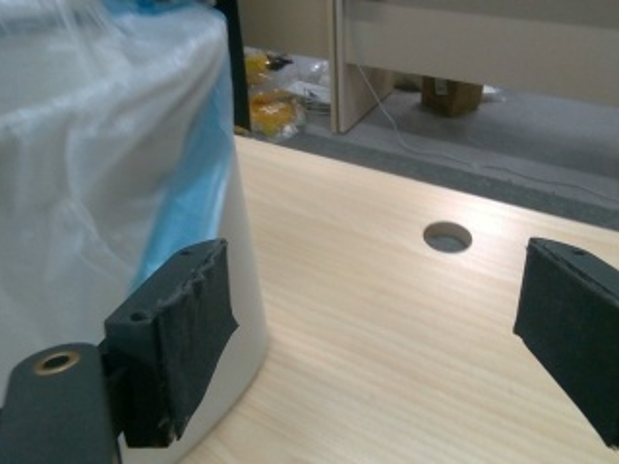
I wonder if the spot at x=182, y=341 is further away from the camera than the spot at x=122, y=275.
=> No
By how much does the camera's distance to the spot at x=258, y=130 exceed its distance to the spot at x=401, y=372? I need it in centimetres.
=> 155.1 centimeters
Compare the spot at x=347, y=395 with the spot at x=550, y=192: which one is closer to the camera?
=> The spot at x=347, y=395
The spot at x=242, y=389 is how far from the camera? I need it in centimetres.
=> 30.7 centimeters
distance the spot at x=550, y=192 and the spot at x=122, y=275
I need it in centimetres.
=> 155.3 centimeters
